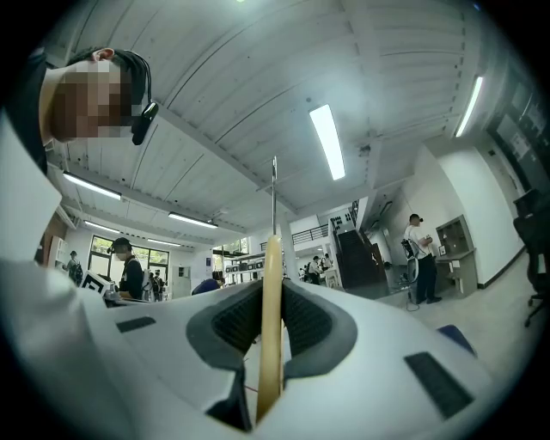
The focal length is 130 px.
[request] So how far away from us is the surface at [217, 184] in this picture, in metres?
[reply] Roughly 2.19 metres.
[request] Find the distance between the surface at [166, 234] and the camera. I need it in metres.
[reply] Roughly 3.61 metres.
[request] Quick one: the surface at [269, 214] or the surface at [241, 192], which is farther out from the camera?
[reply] The surface at [269, 214].
